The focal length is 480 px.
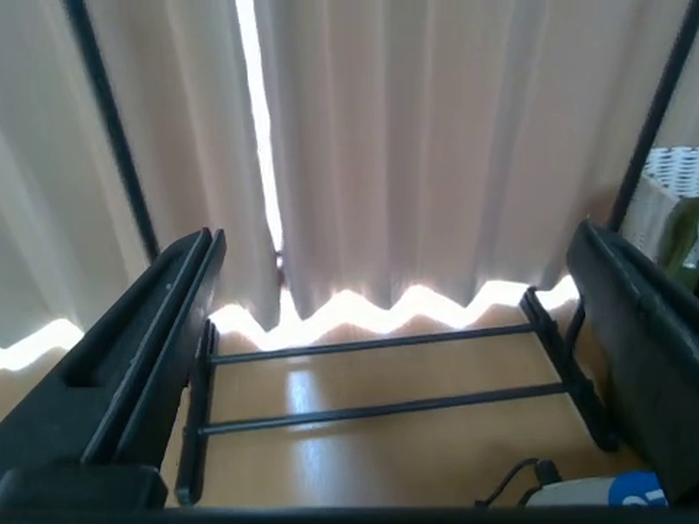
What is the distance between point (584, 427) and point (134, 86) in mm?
961

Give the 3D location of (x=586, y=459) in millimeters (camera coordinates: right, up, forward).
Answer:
(415, -347, 828)

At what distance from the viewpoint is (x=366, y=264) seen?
1011 mm

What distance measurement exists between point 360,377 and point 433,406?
6.18 inches

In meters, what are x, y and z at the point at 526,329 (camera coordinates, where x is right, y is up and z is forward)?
(0.389, -0.148, 1.048)

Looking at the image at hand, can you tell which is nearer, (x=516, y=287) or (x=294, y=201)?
(x=294, y=201)

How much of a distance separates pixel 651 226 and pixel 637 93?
0.298 m

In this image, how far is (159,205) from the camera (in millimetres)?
853

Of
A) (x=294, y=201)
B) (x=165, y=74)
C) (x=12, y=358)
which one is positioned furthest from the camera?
(x=12, y=358)

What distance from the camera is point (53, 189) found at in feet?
2.689

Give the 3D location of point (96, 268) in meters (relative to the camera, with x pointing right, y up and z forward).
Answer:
(-0.501, -0.012, 0.952)

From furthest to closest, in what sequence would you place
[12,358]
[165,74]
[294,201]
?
[12,358] > [294,201] > [165,74]

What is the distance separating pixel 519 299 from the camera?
1.121 metres

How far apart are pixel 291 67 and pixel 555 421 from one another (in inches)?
30.63

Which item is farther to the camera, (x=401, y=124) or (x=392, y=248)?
(x=392, y=248)

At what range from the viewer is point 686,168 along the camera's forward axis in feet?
2.538

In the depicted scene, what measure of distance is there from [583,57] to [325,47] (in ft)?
1.429

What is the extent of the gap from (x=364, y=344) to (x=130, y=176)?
23.10 inches

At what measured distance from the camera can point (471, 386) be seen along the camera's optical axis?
95.0 centimetres

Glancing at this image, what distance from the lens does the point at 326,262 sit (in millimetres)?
1014

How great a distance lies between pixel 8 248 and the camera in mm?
929

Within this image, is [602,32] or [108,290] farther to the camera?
[108,290]

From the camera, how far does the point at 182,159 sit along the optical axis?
84.4 cm
